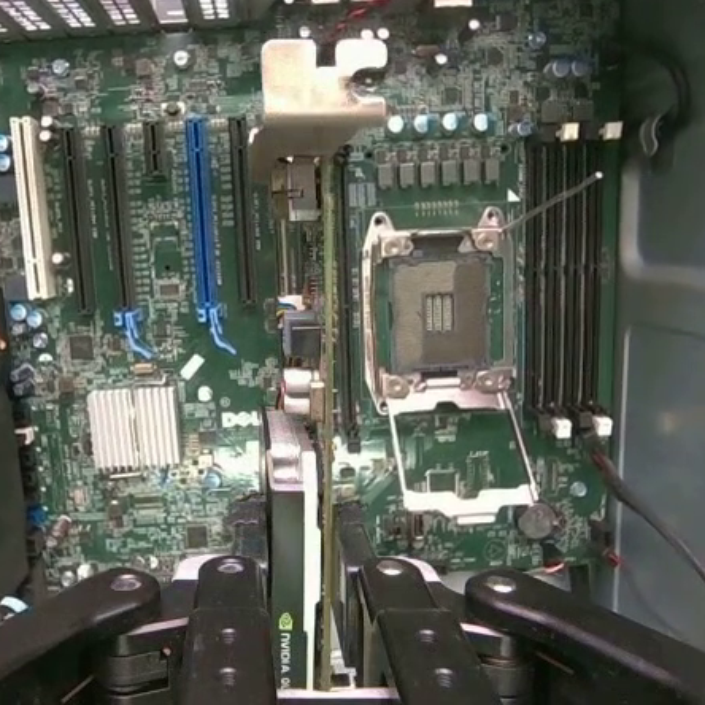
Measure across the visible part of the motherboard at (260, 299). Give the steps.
Physical size: about 30.6 cm
Opposite edges: (10, 322), (614, 267)
Size in pixels = sqrt((614 - 10)^2 + (322 - 267)^2) = 606 px
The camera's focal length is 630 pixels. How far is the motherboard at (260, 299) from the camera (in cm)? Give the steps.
Depth = focal length * physical size / size in pixels = 630 * 30.6 / 606 = 31.8 cm
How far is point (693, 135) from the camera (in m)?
0.262
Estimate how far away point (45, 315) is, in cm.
31.6
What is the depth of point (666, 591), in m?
0.288
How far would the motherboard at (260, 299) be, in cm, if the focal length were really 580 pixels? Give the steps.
Depth = focal length * physical size / size in pixels = 580 * 30.6 / 606 = 29.3 cm
